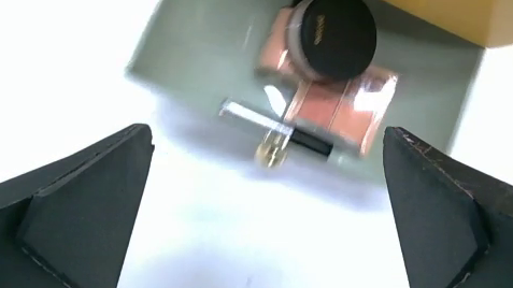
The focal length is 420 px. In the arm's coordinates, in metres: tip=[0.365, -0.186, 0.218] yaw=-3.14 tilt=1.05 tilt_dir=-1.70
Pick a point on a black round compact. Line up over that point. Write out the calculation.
Black round compact: at (332, 27)
Where the gripper would land: (219, 144)
Error right in the image ≈ 0.068 m
Error up in the image ≈ 0.080 m
Image right, in the arm's axes = (cos(yaw), sin(yaw)) = (cos(-3.14), sin(-3.14)) = (-1.000, -0.002)
Image up, in the arm's axes = (-sin(yaw), cos(yaw)) = (0.002, -1.000)
Move = error right * image right + error up * image up = 0.068 * (-1.000, -0.002) + 0.080 * (0.002, -1.000) = (-0.068, -0.080) m
Target = tip + move = (0.365, -0.186) + (-0.068, -0.080) = (0.297, -0.266) m
Distance to move = sqrt((-0.068)^2 + (-0.080)^2) = 0.105 m
Lined up before moving (within 0.02 m)? 0.105 >= 0.02, so no
